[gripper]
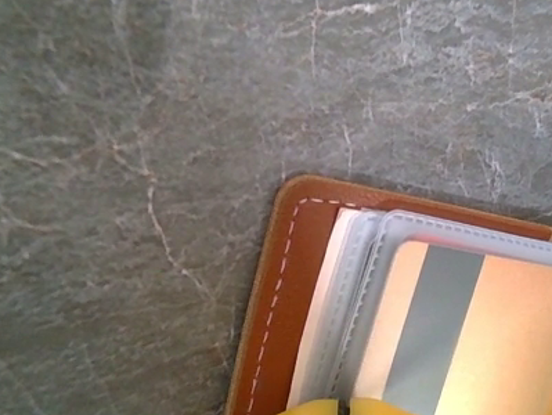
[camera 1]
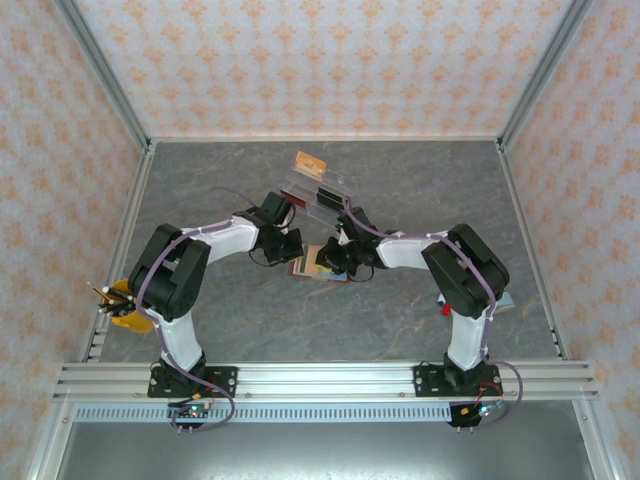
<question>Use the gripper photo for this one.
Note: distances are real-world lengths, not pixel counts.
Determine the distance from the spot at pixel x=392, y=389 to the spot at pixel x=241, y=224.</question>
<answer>Straight line: 4cm.</answer>
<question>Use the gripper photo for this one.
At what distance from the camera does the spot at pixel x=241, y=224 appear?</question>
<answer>8cm.</answer>
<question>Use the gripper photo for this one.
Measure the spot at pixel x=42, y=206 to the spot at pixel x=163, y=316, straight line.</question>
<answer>About 2cm, straight-line.</answer>
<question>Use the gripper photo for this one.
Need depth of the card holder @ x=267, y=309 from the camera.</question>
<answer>Around 9cm.</answer>
